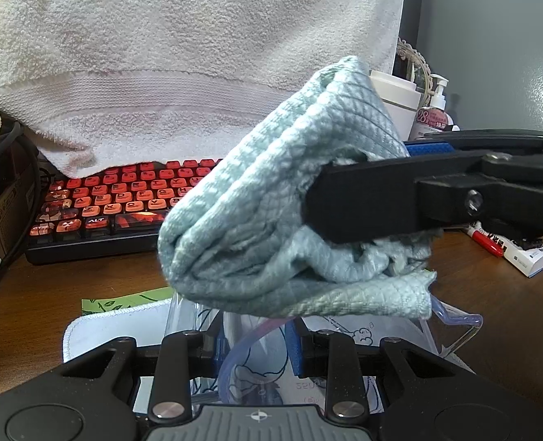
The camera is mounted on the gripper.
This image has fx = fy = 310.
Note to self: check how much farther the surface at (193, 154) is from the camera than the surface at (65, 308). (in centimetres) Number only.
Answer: 16.6
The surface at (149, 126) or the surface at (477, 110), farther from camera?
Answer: surface at (477, 110)
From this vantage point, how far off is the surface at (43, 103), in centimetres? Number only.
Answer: 19.2
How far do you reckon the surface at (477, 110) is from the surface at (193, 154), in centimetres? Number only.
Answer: 47.0
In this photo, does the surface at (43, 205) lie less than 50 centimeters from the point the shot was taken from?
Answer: Yes
